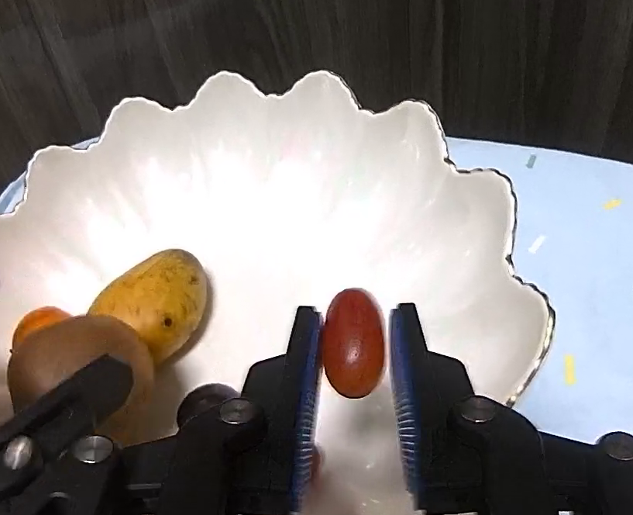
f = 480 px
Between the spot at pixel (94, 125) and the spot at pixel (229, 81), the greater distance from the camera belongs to the spot at pixel (94, 125).
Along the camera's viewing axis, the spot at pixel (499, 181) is 18 cm out.
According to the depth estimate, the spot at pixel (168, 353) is 21 cm from the camera.
